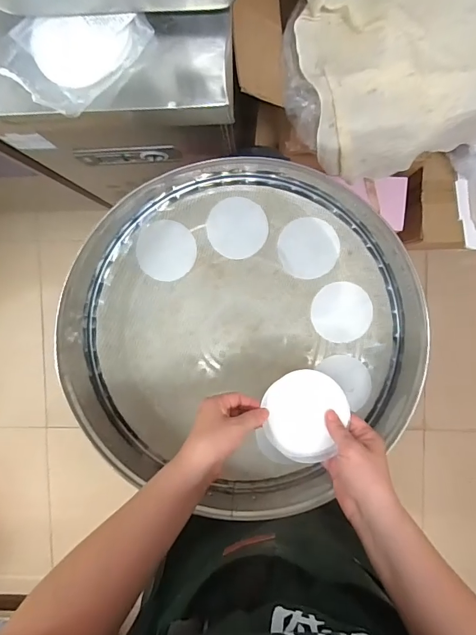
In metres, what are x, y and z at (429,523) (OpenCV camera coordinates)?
(0.615, 0.662, 1.275)

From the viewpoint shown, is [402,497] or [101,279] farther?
[402,497]

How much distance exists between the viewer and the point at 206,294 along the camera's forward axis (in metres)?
0.64

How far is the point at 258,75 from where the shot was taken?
0.58 meters

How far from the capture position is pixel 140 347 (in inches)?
25.44

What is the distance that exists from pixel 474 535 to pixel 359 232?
4.162 feet

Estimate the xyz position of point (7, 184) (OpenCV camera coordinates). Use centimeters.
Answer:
(-71.2, -41.0, 122.3)

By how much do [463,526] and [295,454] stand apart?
3.995ft

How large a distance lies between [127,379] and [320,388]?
1.071ft

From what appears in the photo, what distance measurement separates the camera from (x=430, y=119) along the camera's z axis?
63.7cm

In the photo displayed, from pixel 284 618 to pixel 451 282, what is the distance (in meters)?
1.15

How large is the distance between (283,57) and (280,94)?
0.178ft

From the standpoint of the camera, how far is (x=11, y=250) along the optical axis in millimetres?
1265

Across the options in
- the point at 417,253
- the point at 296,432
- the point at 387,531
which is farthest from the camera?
the point at 417,253

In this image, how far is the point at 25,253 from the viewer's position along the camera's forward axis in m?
1.28

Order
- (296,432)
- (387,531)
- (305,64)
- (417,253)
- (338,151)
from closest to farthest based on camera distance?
(387,531) < (296,432) < (305,64) < (338,151) < (417,253)

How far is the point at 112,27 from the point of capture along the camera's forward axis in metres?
0.42

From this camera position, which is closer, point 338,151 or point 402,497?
point 338,151

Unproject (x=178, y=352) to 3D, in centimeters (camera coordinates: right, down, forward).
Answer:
(-9.7, 5.6, 64.6)

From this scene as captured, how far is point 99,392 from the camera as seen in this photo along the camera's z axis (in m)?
0.66

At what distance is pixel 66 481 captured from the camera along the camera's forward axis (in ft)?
4.60

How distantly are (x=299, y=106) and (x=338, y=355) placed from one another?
1.298 feet

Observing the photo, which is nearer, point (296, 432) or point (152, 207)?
point (296, 432)
